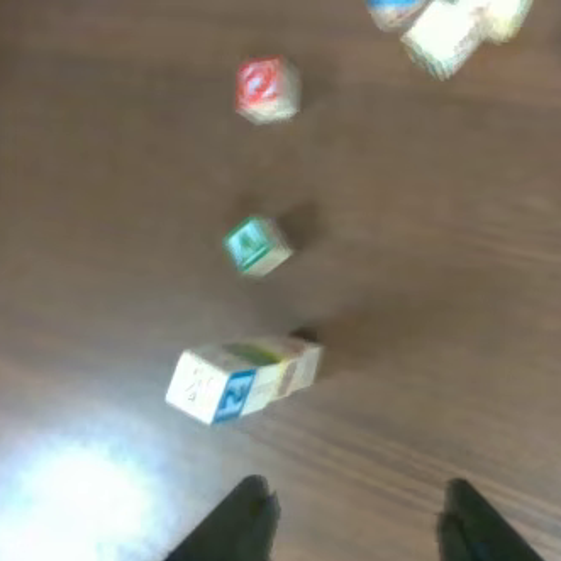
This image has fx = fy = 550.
**What is the two-direction offset between the gripper axis and the cube seen at <268, 82>? (Unit: inches) Answer in JSON. Count right and down as positive.**
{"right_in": -2.4, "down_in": -2.1}

**What's the z-distance of the cube seen at <268, 82> from the camera? (Unit: inches) Answer in JSON.**
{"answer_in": 14.8}

